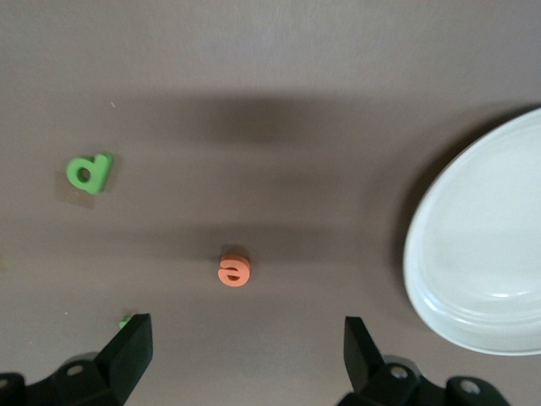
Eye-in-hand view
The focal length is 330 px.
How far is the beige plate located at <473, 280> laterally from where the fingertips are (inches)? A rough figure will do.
7 in to the right
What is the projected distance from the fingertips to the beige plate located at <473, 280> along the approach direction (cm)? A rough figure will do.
about 9 cm
